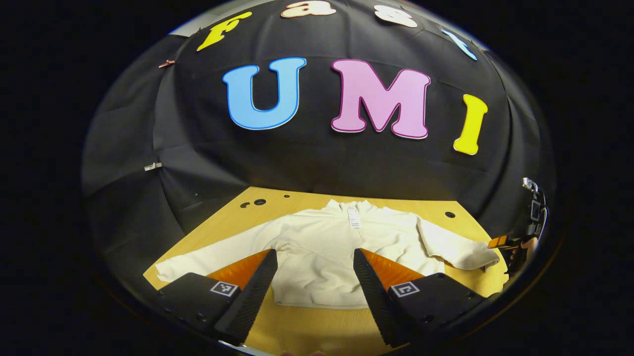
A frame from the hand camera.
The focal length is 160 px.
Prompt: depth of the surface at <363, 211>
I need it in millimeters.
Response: About 590 millimeters

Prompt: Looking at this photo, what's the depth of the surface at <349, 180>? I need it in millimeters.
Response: About 636 millimeters

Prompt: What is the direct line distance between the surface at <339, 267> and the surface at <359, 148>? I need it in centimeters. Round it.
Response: About 44 centimeters

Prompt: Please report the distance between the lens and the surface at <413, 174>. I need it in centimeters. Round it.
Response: About 55 centimeters

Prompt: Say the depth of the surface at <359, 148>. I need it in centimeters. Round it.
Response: About 54 centimeters

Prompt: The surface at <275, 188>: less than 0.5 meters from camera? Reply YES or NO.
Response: NO

